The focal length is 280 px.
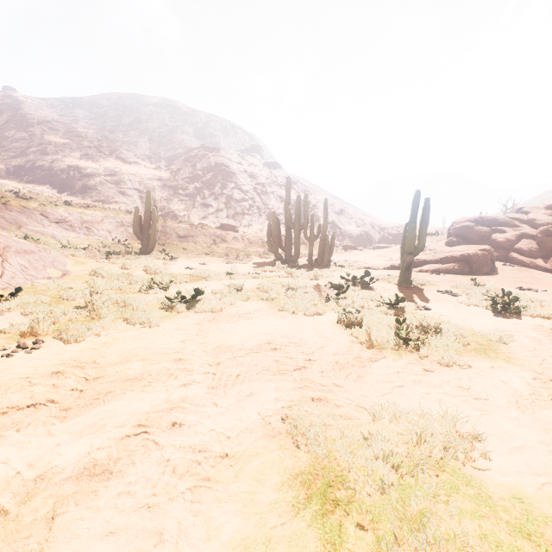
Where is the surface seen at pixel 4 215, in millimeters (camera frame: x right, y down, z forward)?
(-16416, -3680, 16703)

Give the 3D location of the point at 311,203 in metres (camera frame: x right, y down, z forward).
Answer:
(6.58, -13.40, 50.75)

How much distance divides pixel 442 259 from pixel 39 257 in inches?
724

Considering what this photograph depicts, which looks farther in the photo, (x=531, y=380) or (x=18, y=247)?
(x=18, y=247)

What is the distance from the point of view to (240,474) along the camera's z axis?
6.54ft

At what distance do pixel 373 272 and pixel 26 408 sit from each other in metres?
13.9

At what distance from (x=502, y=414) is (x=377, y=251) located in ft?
81.6

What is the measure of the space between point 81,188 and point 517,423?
5461 cm

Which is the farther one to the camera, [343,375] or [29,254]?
[29,254]

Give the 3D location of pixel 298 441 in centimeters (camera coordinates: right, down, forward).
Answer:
(19, 140, 235)

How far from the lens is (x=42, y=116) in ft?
201

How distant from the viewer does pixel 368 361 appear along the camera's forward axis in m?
3.97

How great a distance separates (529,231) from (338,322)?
1961 cm

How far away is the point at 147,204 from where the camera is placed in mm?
17516

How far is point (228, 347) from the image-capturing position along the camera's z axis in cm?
434

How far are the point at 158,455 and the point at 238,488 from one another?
711mm

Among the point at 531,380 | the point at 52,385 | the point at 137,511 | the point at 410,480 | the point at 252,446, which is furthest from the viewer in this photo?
the point at 531,380

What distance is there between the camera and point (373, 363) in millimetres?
3908

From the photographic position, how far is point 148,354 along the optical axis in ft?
13.1

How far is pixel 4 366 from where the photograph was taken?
3479mm

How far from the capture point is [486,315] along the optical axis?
6.80 meters

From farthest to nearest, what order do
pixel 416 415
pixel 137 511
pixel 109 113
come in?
pixel 109 113, pixel 416 415, pixel 137 511

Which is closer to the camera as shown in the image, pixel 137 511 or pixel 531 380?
pixel 137 511
